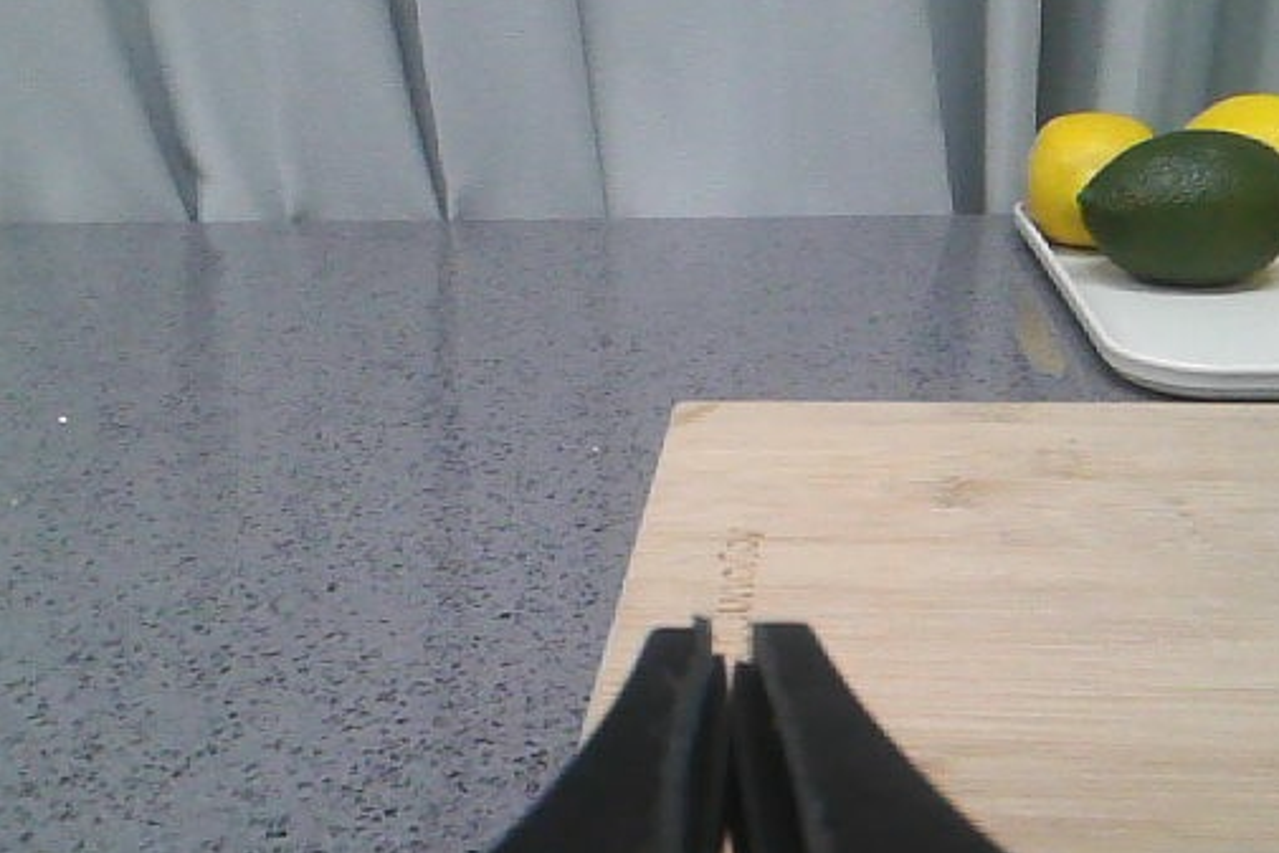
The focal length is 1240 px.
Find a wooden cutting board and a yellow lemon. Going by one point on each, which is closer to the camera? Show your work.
Wooden cutting board: pixel (1209, 651), depth: about 25.4 cm
Yellow lemon: pixel (1072, 145), depth: about 57.5 cm
Compare the depths: 25.4 < 57.5
Closer: wooden cutting board
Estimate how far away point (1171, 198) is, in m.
0.503
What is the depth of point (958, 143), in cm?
67.7
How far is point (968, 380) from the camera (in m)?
0.445
